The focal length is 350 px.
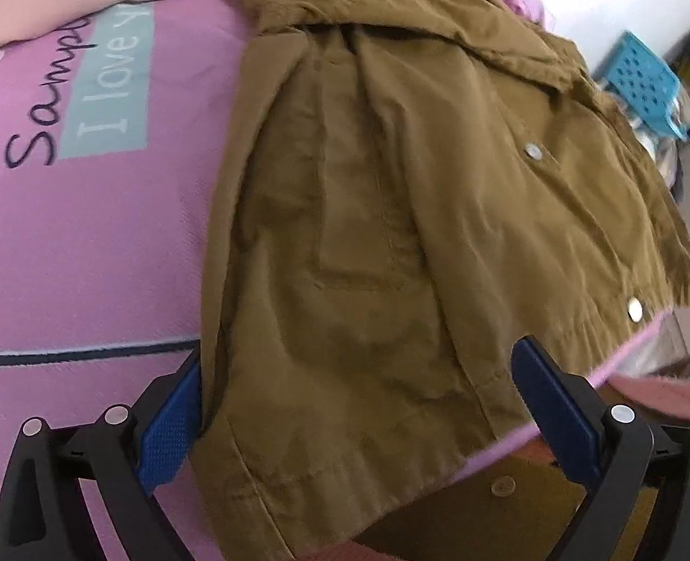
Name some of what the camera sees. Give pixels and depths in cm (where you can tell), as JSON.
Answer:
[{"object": "olive-brown jacket", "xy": [403, 192], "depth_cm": 13.2}, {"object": "blue crate", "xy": [643, 83], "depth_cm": 50.8}, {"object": "pink bedsheet", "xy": [54, 238]}]

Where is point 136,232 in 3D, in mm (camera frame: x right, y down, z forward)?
(-76, -15, 111)

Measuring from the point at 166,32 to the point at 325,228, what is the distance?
166 mm

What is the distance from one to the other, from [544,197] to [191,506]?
21.6 cm

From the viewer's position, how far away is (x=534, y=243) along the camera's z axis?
0.469 ft

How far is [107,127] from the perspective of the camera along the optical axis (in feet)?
0.399

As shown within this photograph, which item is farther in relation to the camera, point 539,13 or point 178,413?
point 539,13

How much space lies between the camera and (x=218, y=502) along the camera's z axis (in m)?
0.085

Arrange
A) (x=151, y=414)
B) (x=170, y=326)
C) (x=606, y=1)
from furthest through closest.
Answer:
(x=606, y=1)
(x=170, y=326)
(x=151, y=414)

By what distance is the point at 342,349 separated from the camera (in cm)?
11.0

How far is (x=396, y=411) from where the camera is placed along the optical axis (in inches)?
4.26

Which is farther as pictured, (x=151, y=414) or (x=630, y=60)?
(x=630, y=60)

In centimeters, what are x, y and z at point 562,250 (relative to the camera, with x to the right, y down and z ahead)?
(10.7, -1.3, 15.2)

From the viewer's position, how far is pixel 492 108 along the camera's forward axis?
0.191 m

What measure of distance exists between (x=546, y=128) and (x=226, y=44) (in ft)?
0.768

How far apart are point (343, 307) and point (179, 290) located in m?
0.055

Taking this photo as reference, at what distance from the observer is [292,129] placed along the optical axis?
128 mm

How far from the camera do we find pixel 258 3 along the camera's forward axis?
6.13 inches
